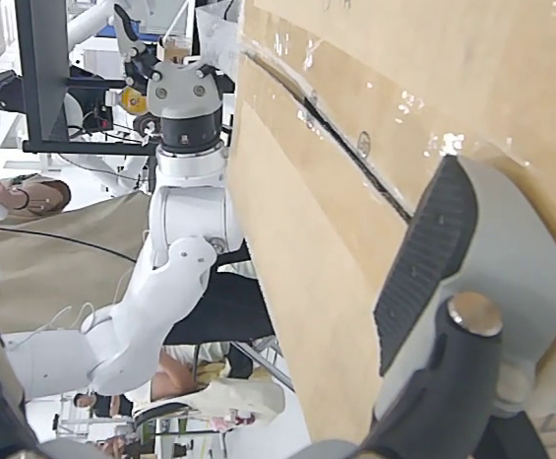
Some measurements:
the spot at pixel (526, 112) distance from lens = 3.6 in
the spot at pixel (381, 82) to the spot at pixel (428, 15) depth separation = 1.0 in
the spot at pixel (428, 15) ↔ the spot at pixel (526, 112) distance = 1.7 in
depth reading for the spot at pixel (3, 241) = 43.2 in
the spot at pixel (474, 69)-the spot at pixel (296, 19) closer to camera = the spot at pixel (474, 69)
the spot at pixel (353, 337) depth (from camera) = 6.9 in
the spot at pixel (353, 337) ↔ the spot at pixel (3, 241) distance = 45.1 in
